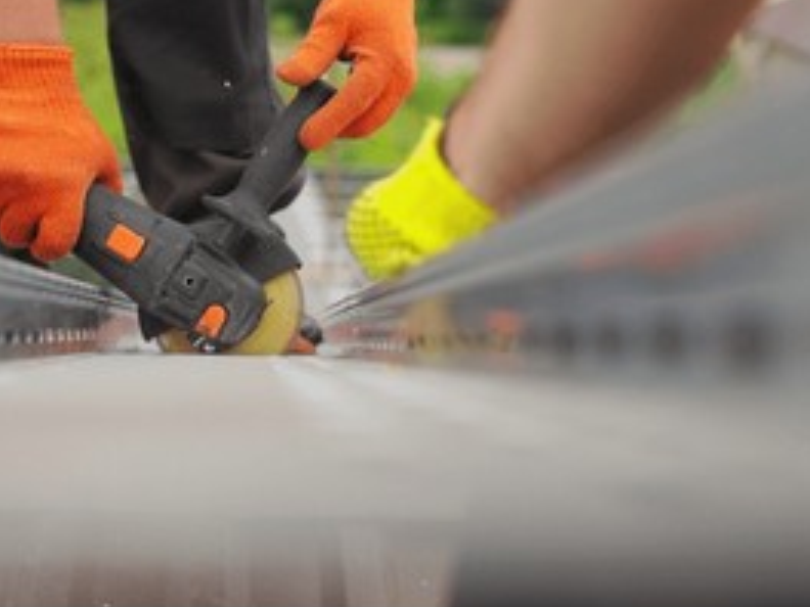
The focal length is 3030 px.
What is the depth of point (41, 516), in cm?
127.2
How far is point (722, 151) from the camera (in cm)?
112.7
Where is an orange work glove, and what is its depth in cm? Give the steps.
Position in the image: (32, 148)
Opposite edges: (19, 47), (44, 259)
Size in pixels = √((44 − 19)² + (259 − 47)²) = 213 px
Real size ≈ 13.5 cm
Distance from the camera = focal length × real size / size in pixels = 3030 × 13.5 / 213 = 192.0 cm
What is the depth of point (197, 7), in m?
2.14
